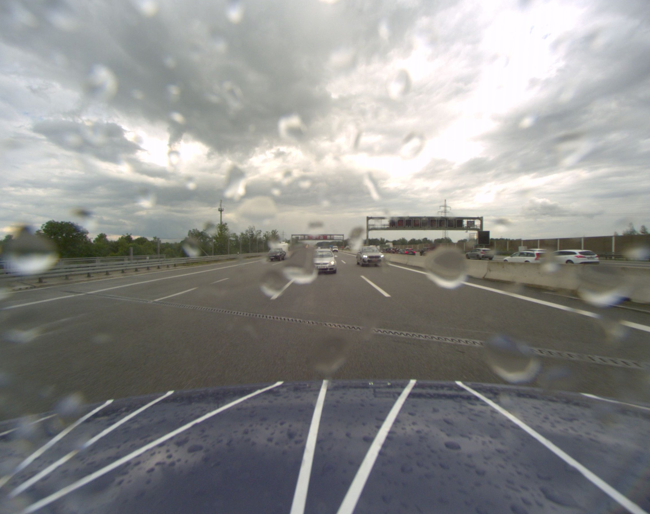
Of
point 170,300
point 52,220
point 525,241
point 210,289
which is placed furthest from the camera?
point 52,220

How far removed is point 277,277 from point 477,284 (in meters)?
9.84

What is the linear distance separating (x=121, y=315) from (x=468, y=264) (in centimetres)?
1394

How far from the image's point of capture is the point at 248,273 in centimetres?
1794

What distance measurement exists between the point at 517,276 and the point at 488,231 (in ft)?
179

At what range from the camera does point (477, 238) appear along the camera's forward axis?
56475mm

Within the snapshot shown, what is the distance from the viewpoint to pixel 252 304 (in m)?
7.90

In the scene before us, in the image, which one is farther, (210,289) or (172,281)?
(172,281)

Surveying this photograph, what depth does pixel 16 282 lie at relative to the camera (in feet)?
39.7

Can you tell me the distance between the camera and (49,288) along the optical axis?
12.8 m

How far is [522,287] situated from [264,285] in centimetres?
1019

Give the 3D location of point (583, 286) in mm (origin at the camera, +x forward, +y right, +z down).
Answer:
(7234, 7278, 826)

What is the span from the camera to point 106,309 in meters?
7.79

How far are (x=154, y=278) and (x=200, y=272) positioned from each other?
343cm

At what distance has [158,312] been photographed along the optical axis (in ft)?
23.5

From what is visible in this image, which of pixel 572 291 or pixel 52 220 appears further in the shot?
pixel 52 220

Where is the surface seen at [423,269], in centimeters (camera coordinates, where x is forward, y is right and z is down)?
(1663, 641, 82)

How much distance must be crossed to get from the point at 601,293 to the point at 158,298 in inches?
526

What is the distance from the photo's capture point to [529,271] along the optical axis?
9139 mm

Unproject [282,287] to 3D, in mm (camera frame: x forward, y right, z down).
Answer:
(11068, -1788, 1293)

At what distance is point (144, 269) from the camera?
73.3 ft

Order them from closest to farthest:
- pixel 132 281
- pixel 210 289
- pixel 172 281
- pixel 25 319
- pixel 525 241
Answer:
pixel 25 319 < pixel 210 289 < pixel 172 281 < pixel 132 281 < pixel 525 241

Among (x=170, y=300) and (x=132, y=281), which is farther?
(x=132, y=281)
